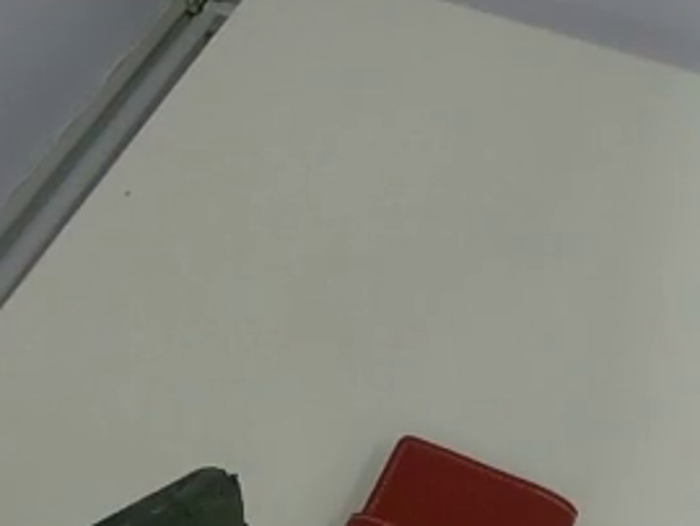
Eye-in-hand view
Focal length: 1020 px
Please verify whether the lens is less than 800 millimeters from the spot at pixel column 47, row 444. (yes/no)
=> yes
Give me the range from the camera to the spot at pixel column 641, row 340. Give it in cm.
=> 48 centimeters
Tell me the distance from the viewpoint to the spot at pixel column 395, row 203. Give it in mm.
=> 537 millimeters
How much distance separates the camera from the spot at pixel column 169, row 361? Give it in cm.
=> 46 centimeters
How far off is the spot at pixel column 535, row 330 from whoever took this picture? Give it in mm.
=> 478 millimeters
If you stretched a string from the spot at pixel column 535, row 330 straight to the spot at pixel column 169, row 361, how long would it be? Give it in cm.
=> 17 centimeters
